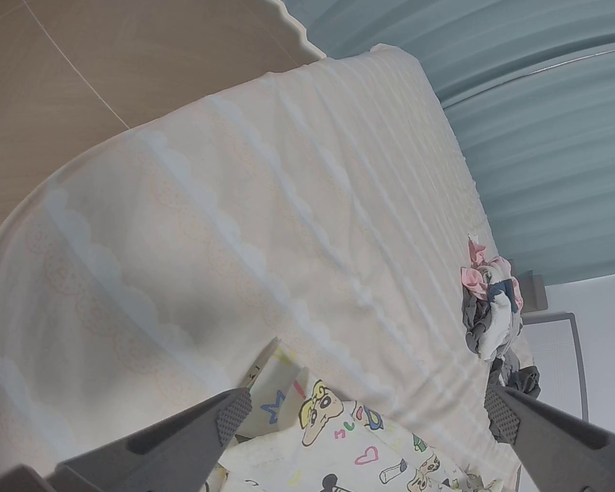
Point x=486, y=436 sits 45.7 centimetres from the camera.
From the lens, point x=444, y=196 is about 56.5 centimetres away.
From the viewpoint of this photo, point x=302, y=414 is 12.2 centimetres away.
Given point x=486, y=149 and point x=307, y=167, the farther one from the lens is point x=486, y=149.
Between point x=307, y=167 and point x=302, y=414, the distance is 21.7 centimetres.
From where the picture was taken, point x=546, y=388 is about 97.0 centimetres away.
The depth of point x=389, y=42 is 96.2 centimetres.
